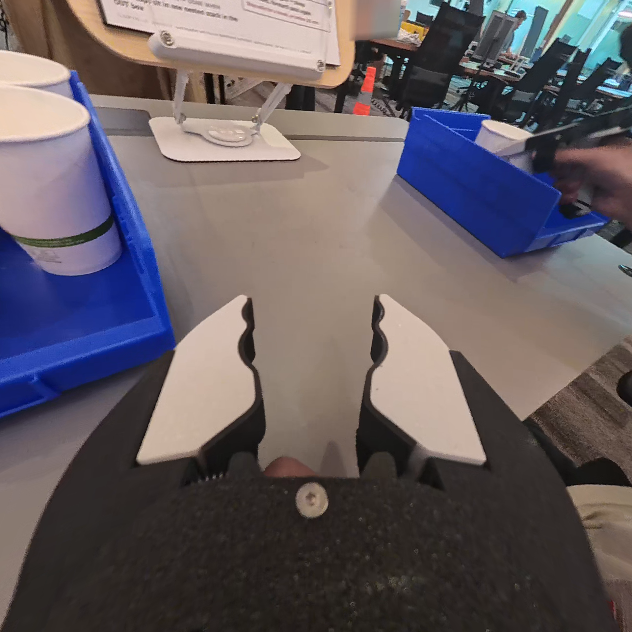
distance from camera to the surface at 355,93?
The surface at 355,93 has a depth from the camera of 162.7 inches.
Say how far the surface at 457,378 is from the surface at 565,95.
The surface at 457,378 and the surface at 565,95 sit about 116.6 inches from each other.
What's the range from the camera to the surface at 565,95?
The surface at 565,95 appears at a camera distance of 74.2 inches.
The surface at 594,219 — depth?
From where the picture was taken, the surface at 594,219 is about 16.6 inches away.
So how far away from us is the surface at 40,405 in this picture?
The camera depth at the surface at 40,405 is 6.5 inches.
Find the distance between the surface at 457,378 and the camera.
By my estimate, the surface at 457,378 is 3.1 inches from the camera.
